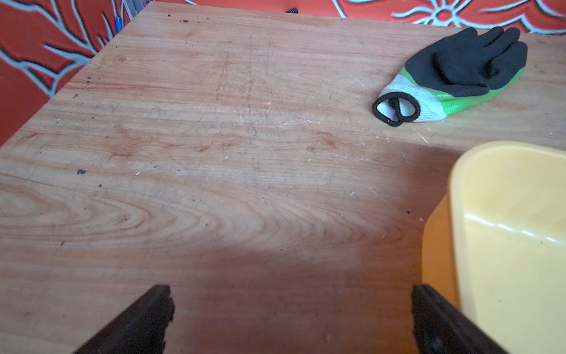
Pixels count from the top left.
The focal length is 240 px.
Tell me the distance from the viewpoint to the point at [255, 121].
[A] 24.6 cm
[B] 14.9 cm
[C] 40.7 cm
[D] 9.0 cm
A
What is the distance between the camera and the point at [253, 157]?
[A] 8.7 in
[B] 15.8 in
A
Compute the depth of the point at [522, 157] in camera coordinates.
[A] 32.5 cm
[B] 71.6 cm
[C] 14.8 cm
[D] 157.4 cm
C
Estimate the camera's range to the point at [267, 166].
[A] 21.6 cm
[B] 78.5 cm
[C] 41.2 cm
A
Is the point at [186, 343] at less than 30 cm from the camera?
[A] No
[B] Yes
B
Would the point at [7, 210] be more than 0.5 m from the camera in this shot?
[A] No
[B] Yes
A
